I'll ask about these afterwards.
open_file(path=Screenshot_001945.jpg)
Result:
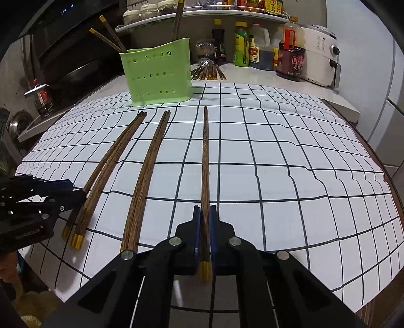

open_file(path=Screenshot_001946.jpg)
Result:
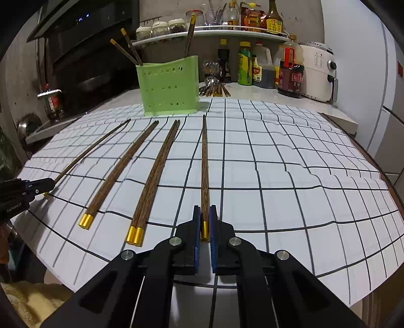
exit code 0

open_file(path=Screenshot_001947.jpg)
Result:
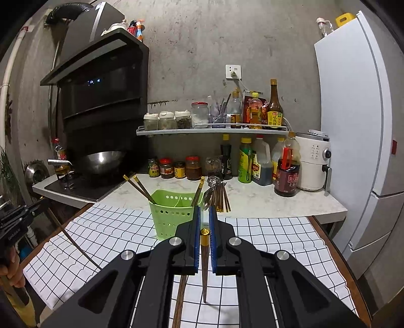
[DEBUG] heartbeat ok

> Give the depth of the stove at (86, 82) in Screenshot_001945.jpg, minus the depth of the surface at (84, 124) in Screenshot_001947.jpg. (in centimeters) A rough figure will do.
-37
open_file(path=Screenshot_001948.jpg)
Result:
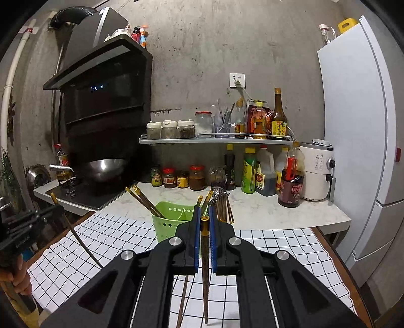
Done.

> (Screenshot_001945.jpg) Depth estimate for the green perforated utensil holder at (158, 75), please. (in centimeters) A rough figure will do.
26
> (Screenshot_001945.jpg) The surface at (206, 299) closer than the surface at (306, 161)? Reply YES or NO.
YES
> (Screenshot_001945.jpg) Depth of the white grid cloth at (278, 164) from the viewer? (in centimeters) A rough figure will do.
17
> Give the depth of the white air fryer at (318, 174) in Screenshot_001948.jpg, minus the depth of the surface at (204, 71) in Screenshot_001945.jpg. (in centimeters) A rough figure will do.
13
